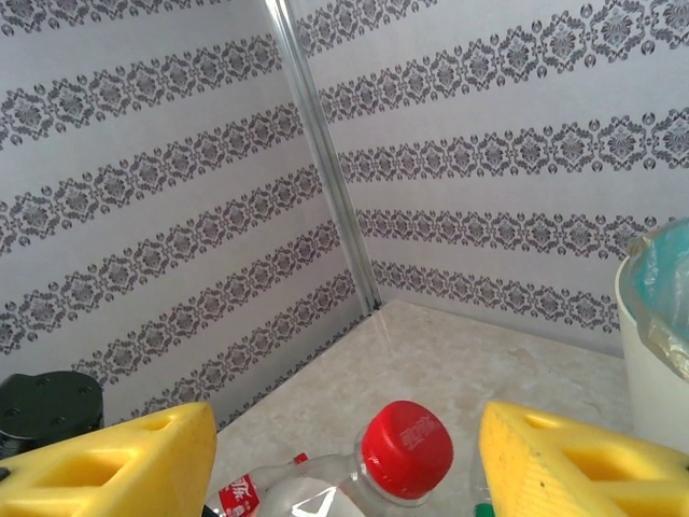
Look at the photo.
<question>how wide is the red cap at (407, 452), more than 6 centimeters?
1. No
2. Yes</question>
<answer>1</answer>
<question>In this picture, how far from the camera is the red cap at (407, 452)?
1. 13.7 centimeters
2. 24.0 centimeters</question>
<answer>1</answer>
